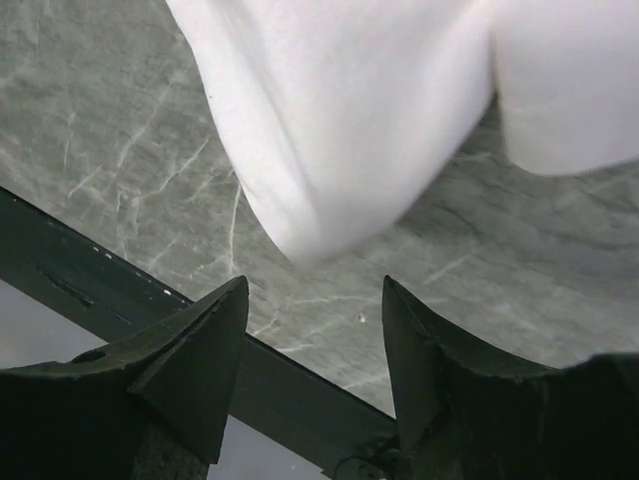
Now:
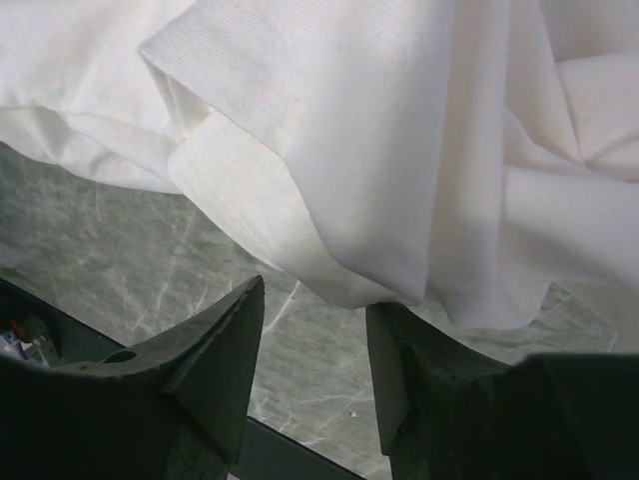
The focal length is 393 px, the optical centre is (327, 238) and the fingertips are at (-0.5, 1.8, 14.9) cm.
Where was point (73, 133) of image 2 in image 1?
out of view
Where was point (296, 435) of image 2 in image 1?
[273, 340]
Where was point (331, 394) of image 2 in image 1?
[343, 294]
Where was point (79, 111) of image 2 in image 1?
out of view
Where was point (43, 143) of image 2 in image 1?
out of view
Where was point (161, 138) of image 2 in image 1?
out of view
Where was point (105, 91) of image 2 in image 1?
out of view
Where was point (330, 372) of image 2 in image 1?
[353, 267]
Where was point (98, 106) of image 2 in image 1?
out of view
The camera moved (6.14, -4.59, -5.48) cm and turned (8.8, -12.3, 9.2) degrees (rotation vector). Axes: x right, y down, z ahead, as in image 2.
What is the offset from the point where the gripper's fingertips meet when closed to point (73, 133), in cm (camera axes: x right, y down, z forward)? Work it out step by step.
Same point in image 1: out of view, so can't triangulate
Estimated depth ≈ 21.2 cm
Right of the camera ≈ -13.9 cm
Down from the camera ≈ -5.7 cm
Offset = (right, down, depth) − fingertips = (-13.9, -5.7, 21.2) − (-0.5, 1.8, 14.9) = (-13.4, -7.5, 6.3) cm
Between the fingers? no
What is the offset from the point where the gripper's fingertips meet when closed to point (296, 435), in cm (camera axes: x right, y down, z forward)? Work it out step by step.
Same point in image 1: (273, 340)
Lens distortion: small
With the camera's turn undone = (273, 340) rotated by (-8.8, 12.3, -9.2) degrees = (380, 408)
Disparity in x = 380 − 296 = 84 px
Pixels from centre = 380 − 327 = 53 px
Depth = (focal length × move right − pixels from centre × move ahead) ÷ disparity = (393 × 6.14 − 53 × (-5.48)) ÷ 84 = (2413.02 − (-290.44)) ÷ 84 = 2703.46 ÷ 84 = 32.2 cm
Right of the camera = (x − centre x) × depth ÷ focal length = (296 − 327) × 32.2 ÷ 393 = -2.5 cm
Down from the camera = (y − centre y) × depth ÷ focal length = (435 − 238) × 32.2 ÷ 393 = 16.1 cm
Offset = (right, down, depth) − fingertips = (-2.5, 16.1, 32.2) − (-0.5, 1.8, 14.9) = (-2.0, 14.3, 17.3) cm
Between the fingers? no
